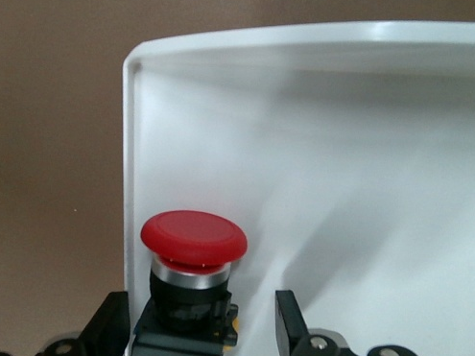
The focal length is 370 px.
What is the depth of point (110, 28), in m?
0.280
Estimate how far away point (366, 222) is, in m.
0.153
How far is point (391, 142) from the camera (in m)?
0.146
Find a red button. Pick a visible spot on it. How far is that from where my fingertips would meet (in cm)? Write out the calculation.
Where the fingertips would meet: pixel (201, 306), depth ~ 16.4 cm
Red button: pixel (195, 239), depth ~ 12.7 cm
Forward = object depth - fingertip depth = 12.7 - 16.4 = -3.7 cm
Right of the fingertips ~ 0.0 cm
Down from the fingertips ~ -3.7 cm
Straight-line distance = sqrt(forward**2 + right**2 + down**2) = sqrt((-3.7)**2 + 0.0**2 + (-3.7)**2) = 5.2 cm
